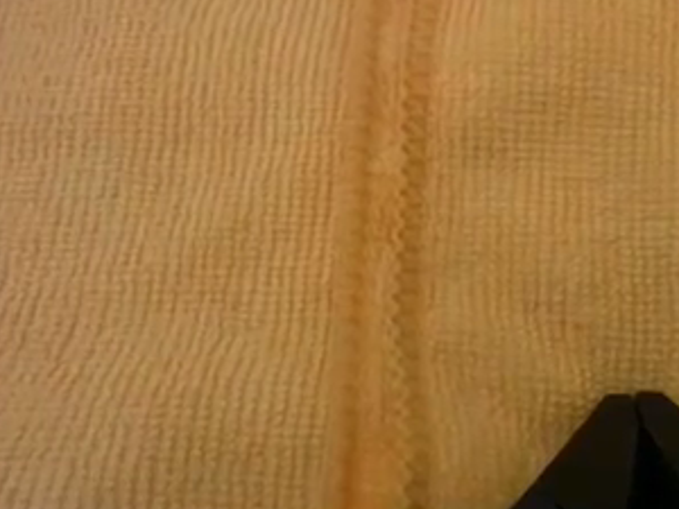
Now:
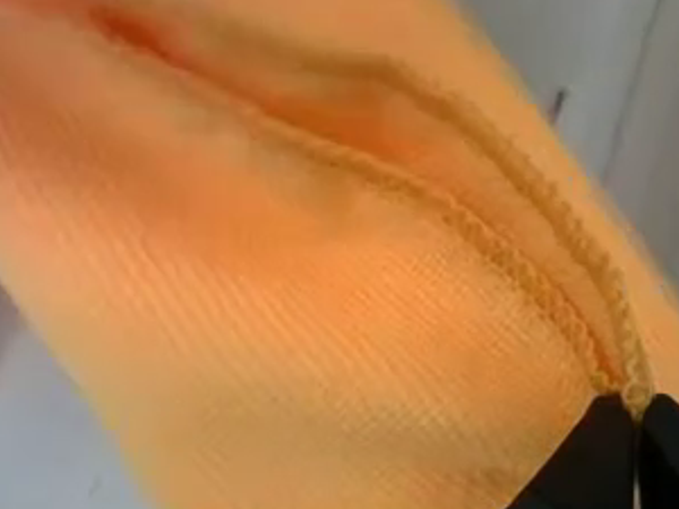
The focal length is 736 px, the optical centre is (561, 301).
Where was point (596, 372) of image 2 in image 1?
moved
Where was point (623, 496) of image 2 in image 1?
on the gripper
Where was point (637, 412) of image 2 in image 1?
on the gripper
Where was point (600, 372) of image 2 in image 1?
moved
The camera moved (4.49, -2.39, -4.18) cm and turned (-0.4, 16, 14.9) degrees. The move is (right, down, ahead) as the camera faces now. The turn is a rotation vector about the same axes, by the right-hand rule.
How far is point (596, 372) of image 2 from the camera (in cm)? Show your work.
Same point in image 1: it moved, so can't triangulate
Depth by eye ≈ 11.9 cm
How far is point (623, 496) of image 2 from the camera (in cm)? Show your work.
Same point in image 1: it moves with the camera, so can't triangulate
Depth by eye ≈ 7.3 cm
